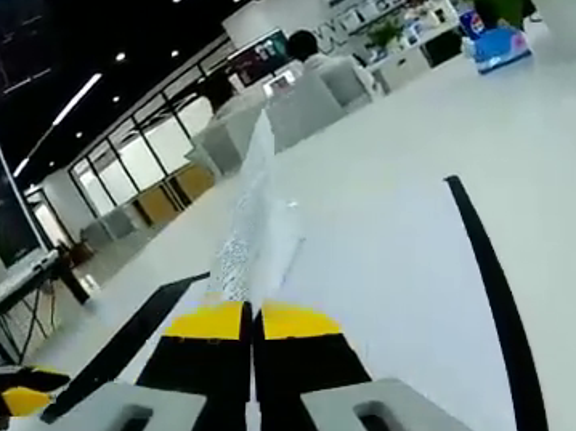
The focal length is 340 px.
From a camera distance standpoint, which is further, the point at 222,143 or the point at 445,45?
the point at 445,45

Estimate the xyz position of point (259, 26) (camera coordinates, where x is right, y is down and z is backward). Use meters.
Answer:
(-0.408, -2.951, -4.677)

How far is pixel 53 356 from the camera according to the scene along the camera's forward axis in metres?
0.471

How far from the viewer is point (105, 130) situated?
192.44 inches

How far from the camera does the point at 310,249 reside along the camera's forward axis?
1.319 ft

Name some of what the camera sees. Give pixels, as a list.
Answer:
- page [252, 202]

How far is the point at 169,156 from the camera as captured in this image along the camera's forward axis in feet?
16.828

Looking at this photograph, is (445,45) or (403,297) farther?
(445,45)

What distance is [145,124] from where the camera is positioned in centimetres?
496.3

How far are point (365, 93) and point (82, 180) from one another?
4.852m

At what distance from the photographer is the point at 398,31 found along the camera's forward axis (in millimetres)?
2795

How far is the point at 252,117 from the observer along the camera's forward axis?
4.360ft

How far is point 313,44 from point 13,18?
1937 mm

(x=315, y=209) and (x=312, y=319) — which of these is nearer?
(x=312, y=319)

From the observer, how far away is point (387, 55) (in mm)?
2797

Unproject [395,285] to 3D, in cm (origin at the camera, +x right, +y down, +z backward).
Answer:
(8.3, 5.7, -25.0)

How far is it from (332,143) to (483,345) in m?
0.766

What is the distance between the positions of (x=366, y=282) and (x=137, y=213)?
5525mm
